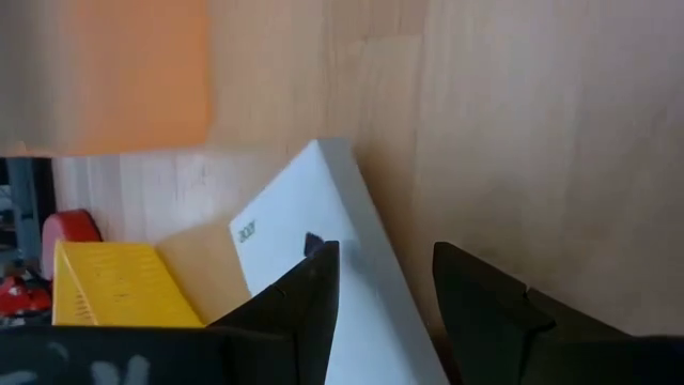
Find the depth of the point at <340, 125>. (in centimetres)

14.2 centimetres.

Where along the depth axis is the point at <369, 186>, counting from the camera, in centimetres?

13.7 centimetres.

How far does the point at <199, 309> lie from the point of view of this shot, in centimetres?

23.3 centimetres.

